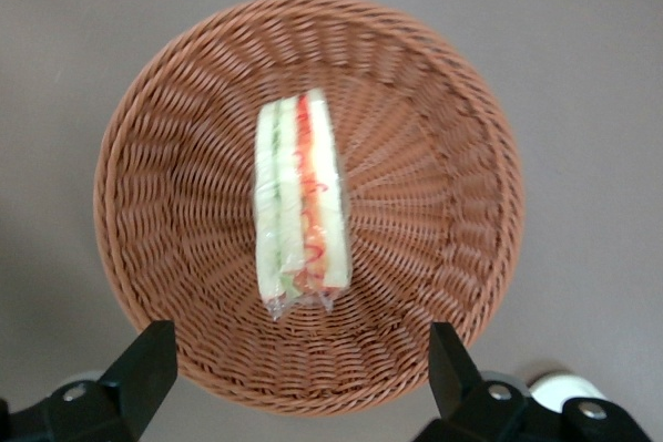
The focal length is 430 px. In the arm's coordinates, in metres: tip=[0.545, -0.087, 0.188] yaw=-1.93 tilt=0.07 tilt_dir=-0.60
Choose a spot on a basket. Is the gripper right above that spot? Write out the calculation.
Basket: pixel (181, 84)
Where the gripper would land: (311, 280)
Offset right in the image: about -0.091 m
Offset up in the image: about 0.113 m
Image right, in the arm's axes = (cos(yaw), sin(yaw)) = (cos(-1.93), sin(-1.93)) = (-0.352, -0.936)
Image up, in the arm's axes = (-sin(yaw), cos(yaw)) = (0.936, -0.352)
Move = offset right * image right + offset up * image up = -0.091 * (-0.352, -0.936) + 0.113 * (0.936, -0.352) = (0.138, 0.045) m
Goal = tip + move = (0.545, -0.087) + (0.138, 0.045) = (0.683, -0.042) m
Length of the move = sqrt(0.138^2 + 0.045^2) = 0.145 m
Lined up (within 0.02 m)? 0.145 >= 0.02, so no
